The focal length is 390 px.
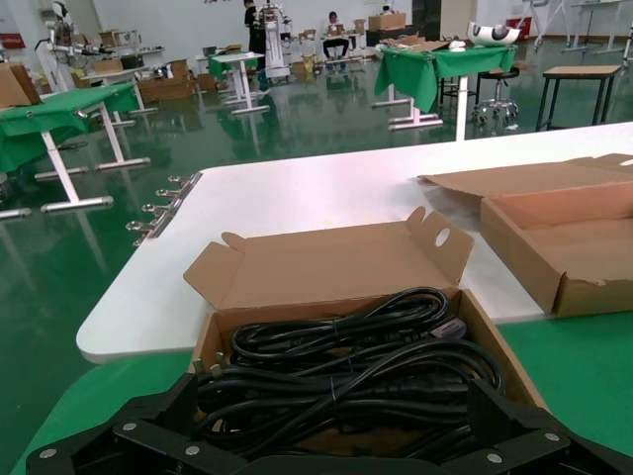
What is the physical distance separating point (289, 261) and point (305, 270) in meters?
0.033

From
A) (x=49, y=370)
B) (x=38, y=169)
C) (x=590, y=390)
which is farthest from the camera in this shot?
(x=38, y=169)

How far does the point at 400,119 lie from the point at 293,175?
3.411 m

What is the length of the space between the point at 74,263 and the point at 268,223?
2.071m

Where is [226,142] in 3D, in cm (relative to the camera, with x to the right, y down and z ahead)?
(-92.3, -99.0, 412.6)

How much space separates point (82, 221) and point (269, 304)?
2888 mm

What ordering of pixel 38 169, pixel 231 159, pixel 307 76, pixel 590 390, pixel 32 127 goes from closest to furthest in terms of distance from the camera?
1. pixel 590 390
2. pixel 32 127
3. pixel 231 159
4. pixel 38 169
5. pixel 307 76

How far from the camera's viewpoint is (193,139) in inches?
174.18

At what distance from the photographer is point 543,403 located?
25.0 cm

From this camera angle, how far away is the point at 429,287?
1.195 feet

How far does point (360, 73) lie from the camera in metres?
6.409

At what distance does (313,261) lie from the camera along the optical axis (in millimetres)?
474

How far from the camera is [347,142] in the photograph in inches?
143.43

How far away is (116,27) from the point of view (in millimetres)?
6421

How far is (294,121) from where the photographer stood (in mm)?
4580

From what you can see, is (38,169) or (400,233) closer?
(400,233)

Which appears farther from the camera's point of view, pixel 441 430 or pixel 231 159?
pixel 231 159

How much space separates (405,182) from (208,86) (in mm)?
6599

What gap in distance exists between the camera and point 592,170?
56.1 cm

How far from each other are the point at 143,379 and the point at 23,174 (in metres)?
4.657

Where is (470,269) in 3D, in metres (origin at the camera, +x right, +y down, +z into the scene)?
(0.188, 0.041, 0.465)

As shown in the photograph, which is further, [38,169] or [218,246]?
[38,169]

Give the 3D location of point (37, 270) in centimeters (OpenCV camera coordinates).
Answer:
(-159.3, 20.5, 221.0)
